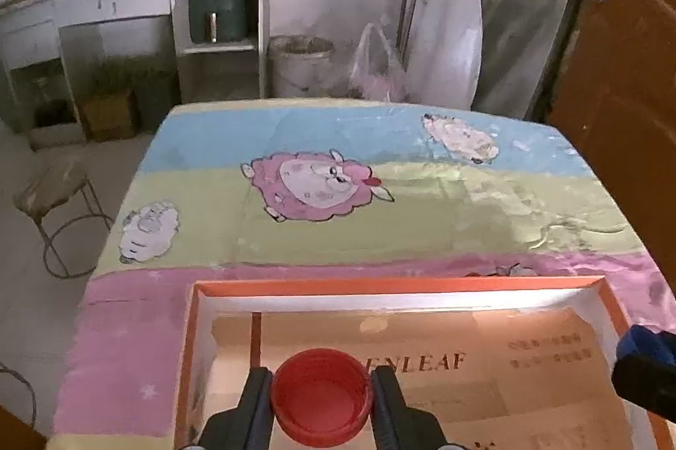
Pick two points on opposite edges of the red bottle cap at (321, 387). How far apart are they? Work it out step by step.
Actual size ≈ 3.2 cm
Edge pixels: (321, 347), (321, 449)
Size in the image = 449 - 347 = 102 px
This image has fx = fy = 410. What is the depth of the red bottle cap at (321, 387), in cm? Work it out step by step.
Depth = focal length * actual size / size in the image = 410 * 3.2 / 102 = 12.9 cm
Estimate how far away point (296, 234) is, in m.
0.317
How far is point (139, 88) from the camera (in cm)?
146.6
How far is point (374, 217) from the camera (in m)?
0.335
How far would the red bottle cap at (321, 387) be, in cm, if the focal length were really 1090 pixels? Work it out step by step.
Depth = focal length * actual size / size in the image = 1090 * 3.2 / 102 = 34.2 cm
